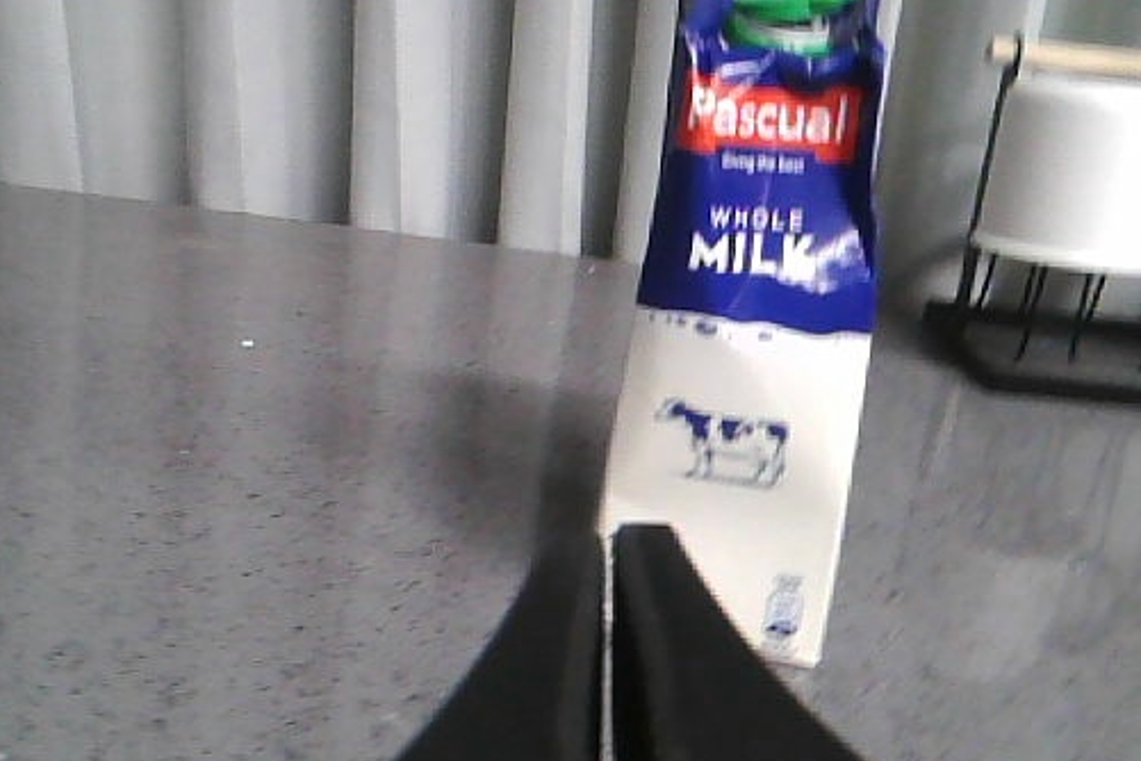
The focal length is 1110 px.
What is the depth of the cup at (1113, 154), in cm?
54.6
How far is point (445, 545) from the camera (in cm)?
38.5
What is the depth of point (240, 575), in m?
0.354
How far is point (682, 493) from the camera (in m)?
0.328
